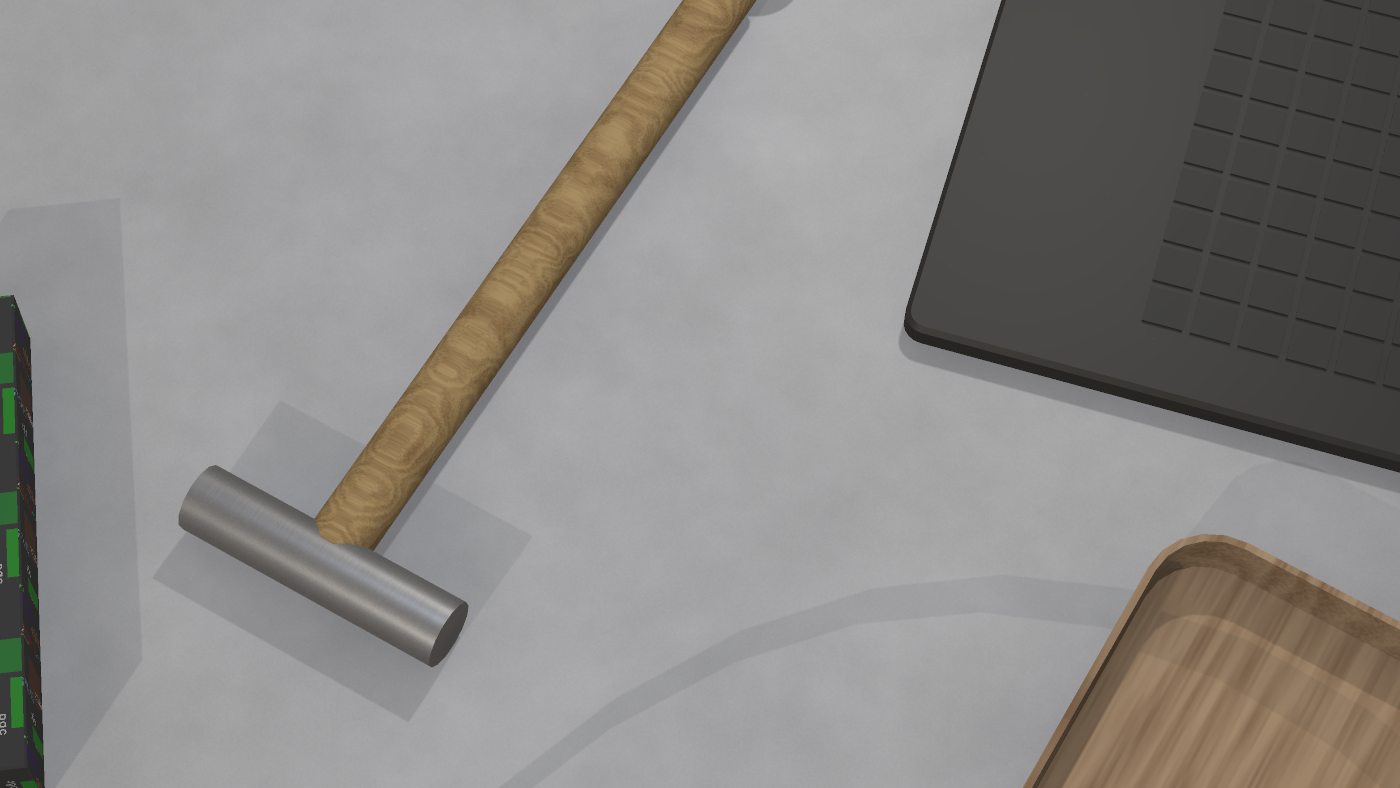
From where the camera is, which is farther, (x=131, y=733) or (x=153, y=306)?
(x=153, y=306)

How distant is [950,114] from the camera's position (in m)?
1.198

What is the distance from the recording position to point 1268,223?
116.1 cm

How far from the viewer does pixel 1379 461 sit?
112.0cm

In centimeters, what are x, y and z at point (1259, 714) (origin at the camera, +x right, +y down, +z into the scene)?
(20.5, 11.7, 107.5)

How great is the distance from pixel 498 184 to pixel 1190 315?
27.9 cm

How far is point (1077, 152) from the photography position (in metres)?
1.176

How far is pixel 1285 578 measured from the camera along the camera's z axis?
1082 mm

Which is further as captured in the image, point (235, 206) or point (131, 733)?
point (235, 206)

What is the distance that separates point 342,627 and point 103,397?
13.6cm

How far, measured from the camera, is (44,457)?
3.669ft

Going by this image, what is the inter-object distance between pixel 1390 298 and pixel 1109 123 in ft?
0.433

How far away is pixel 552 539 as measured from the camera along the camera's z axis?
1.106 meters

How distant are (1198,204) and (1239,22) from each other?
0.298ft

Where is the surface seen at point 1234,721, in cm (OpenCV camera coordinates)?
(19.5, 12.0, 107.3)

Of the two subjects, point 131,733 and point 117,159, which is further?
point 117,159

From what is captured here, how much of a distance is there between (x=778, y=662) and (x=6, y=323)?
12.45 inches

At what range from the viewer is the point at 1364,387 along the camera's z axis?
44.44 inches

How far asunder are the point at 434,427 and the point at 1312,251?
0.352m

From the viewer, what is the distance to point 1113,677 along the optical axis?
1081 millimetres

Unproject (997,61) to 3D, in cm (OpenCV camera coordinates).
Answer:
(12.1, -13.5, 119.6)
